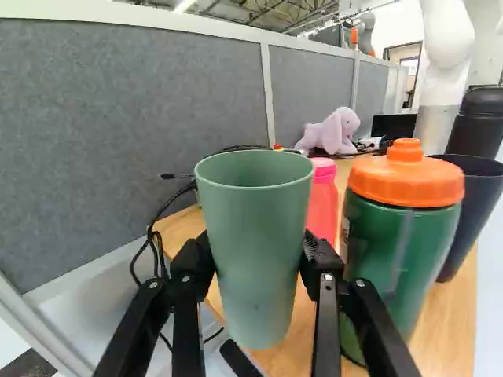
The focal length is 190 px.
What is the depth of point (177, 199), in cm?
55.5
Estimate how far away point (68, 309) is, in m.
0.412
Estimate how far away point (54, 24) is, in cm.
31.9
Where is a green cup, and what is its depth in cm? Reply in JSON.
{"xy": [255, 228], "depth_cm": 10.5}
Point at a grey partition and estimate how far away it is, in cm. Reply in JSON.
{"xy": [126, 118], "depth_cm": 43.3}
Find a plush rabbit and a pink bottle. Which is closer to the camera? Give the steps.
Plush rabbit: at (330, 132), depth ≈ 75.6 cm
Pink bottle: at (322, 199), depth ≈ 27.2 cm
Depths: 27.2 < 75.6
Closer: pink bottle
